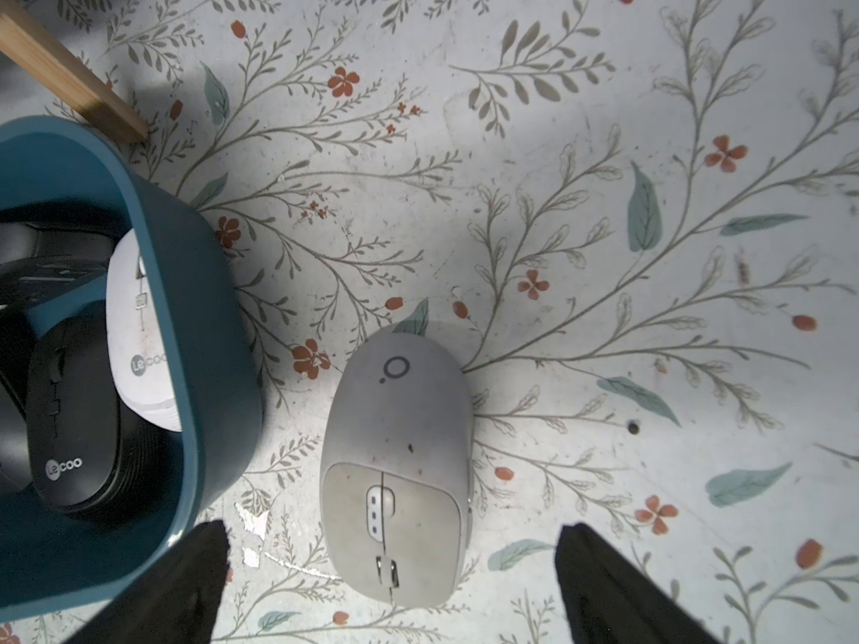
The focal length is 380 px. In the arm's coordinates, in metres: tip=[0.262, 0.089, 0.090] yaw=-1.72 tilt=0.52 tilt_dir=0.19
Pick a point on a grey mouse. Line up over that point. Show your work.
Grey mouse: pixel (395, 480)
Going straight down, the gripper lands at: (421, 480)
Gap right in the picture ≈ -0.010 m
Gap up in the picture ≈ 0.000 m
Picture right, in the arm's axes = (cos(yaw), sin(yaw)) = (cos(-1.72), sin(-1.72)) = (-0.149, -0.989)
Picture up, in the arm's axes = (-sin(yaw), cos(yaw)) = (0.989, -0.149)
Move = gap right * picture right + gap up * picture up = -0.010 * (-0.149, -0.989) + 0.000 * (0.989, -0.149) = (0.001, 0.010) m
New position = tip + move = (0.262, 0.089) + (0.001, 0.010) = (0.263, 0.099) m
Length of the move = sqrt(0.001^2 + 0.010^2) = 0.010 m
Lined up before moving (within 0.02 m)? 0.010 < 0.02, so yes
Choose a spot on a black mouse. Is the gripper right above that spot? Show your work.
Black mouse: pixel (93, 445)
Going straight down, the gripper lands at: (421, 480)
Gap right in the picture ≈ -0.155 m
Gap up in the picture ≈ 0.001 m
Picture right, in the arm's axes = (cos(yaw), sin(yaw)) = (cos(-1.72), sin(-1.72)) = (-0.149, -0.989)
Picture up, in the arm's axes = (-sin(yaw), cos(yaw)) = (0.989, -0.149)
Move = gap right * picture right + gap up * picture up = -0.155 * (-0.149, -0.989) + 0.001 * (0.989, -0.149) = (0.024, 0.153) m
New position = tip + move = (0.262, 0.089) + (0.024, 0.153) = (0.286, 0.242) m
Length of the move = sqrt(0.024^2 + 0.153^2) = 0.155 m
Lined up (within 0.02 m)? 0.155 >= 0.02, so no
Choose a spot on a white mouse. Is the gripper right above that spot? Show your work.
White mouse: pixel (134, 338)
Going straight down, the gripper lands at: (421, 480)
Gap right in the picture ≈ -0.129 m
Gap up in the picture ≈ 0.047 m
Picture right, in the arm's axes = (cos(yaw), sin(yaw)) = (cos(-1.72), sin(-1.72)) = (-0.149, -0.989)
Picture up, in the arm's axes = (-sin(yaw), cos(yaw)) = (0.989, -0.149)
Move = gap right * picture right + gap up * picture up = -0.129 * (-0.149, -0.989) + 0.047 * (0.989, -0.149) = (0.066, 0.121) m
New position = tip + move = (0.262, 0.089) + (0.066, 0.121) = (0.328, 0.210) m
Length of the move = sqrt(0.066^2 + 0.121^2) = 0.138 m
Lined up (within 0.02 m)? 0.138 >= 0.02, so no
